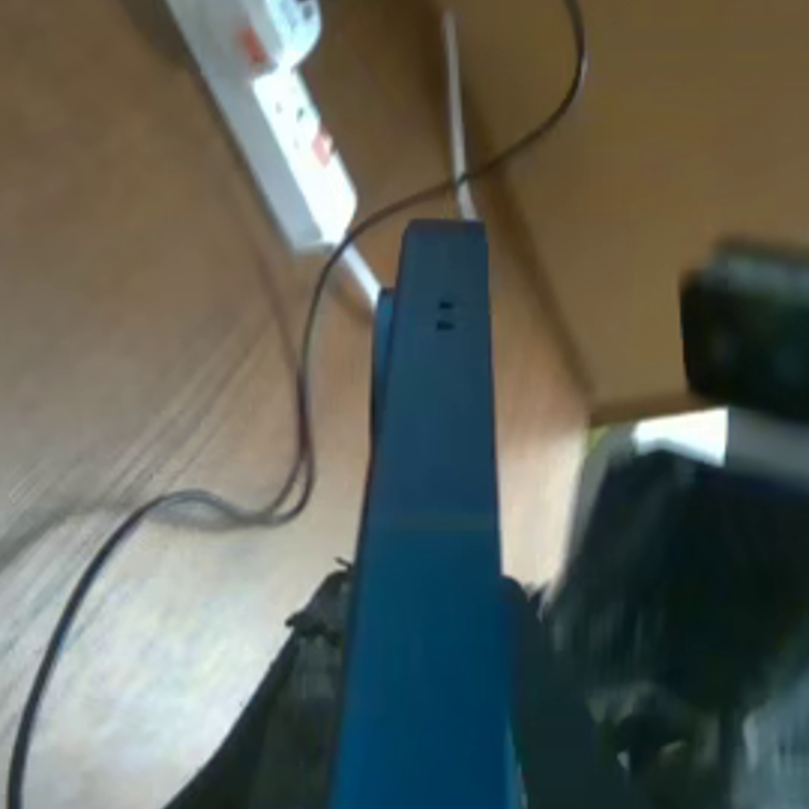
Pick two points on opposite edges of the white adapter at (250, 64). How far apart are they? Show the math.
True size: about 6.8 cm
Edge pixels: (207, 86), (320, 31)
Apparent size = sqrt((320 - 207)^2 + (86 - 31)^2) = 126 px
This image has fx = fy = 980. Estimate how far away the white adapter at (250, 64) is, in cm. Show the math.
Depth = focal length * true size / apparent size = 980 * 6.8 / 126 = 52.9 cm
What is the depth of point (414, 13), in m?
0.844
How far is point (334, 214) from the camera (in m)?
0.571
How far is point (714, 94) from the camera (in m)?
0.862
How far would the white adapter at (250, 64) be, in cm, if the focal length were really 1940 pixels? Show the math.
Depth = focal length * true size / apparent size = 1940 * 6.8 / 126 = 104.7 cm
